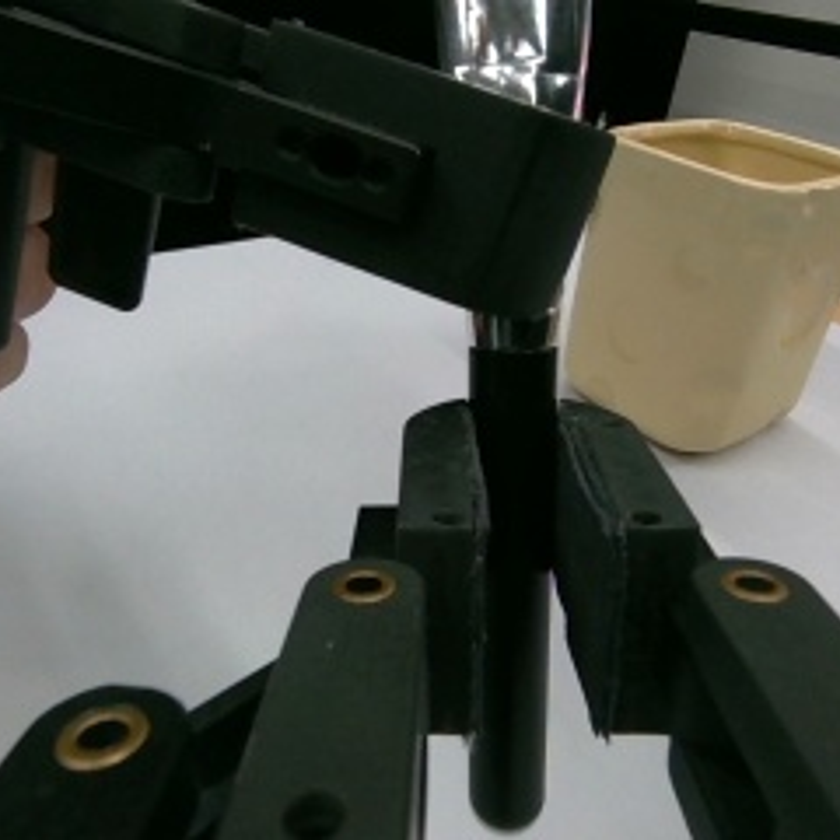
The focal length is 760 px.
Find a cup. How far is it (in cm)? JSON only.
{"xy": [712, 278], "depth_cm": 25.4}
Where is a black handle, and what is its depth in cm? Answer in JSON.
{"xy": [512, 645], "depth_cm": 8.9}
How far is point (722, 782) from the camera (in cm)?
6.5
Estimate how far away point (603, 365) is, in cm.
30.8
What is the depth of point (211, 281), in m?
0.404
